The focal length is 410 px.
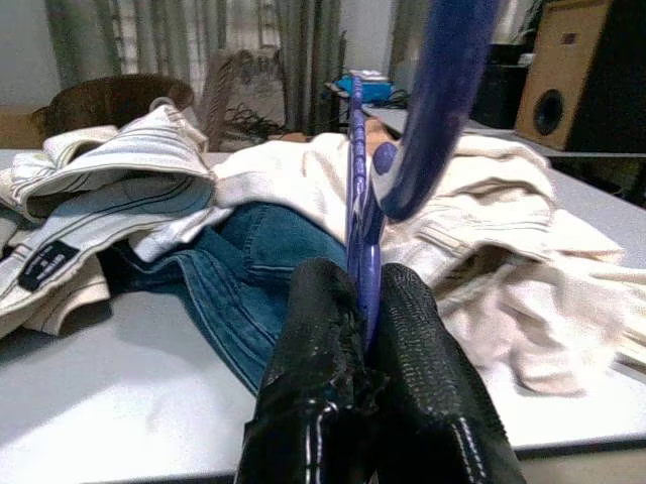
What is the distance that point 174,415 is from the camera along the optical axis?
0.833 ft

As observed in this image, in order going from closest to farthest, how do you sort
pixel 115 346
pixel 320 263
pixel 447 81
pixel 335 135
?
1. pixel 447 81
2. pixel 320 263
3. pixel 115 346
4. pixel 335 135

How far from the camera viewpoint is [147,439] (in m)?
0.24

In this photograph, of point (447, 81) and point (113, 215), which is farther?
point (113, 215)

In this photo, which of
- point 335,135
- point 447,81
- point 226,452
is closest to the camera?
point 447,81

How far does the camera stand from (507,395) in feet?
0.93

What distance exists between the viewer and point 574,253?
1.282ft

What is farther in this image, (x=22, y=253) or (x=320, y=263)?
(x=22, y=253)

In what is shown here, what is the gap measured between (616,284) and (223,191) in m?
0.36

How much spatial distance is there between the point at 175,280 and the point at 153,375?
99mm

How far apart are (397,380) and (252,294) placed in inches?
10.73

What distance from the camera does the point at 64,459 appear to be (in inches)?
8.87

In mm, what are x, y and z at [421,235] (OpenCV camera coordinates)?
(74, -1, 302)

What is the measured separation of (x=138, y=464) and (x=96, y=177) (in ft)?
0.67

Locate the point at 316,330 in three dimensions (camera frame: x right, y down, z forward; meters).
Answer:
(-0.001, 0.014, 0.063)

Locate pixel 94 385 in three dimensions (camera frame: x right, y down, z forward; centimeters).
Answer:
(-15.1, 9.9, 27.0)

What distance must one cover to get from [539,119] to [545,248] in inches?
33.38

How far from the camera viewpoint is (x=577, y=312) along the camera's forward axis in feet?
1.07

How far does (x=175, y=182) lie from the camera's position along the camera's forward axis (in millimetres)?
369

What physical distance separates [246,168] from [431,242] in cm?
18.4

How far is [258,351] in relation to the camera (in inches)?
11.32

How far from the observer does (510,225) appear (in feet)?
1.06

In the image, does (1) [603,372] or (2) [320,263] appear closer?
(2) [320,263]
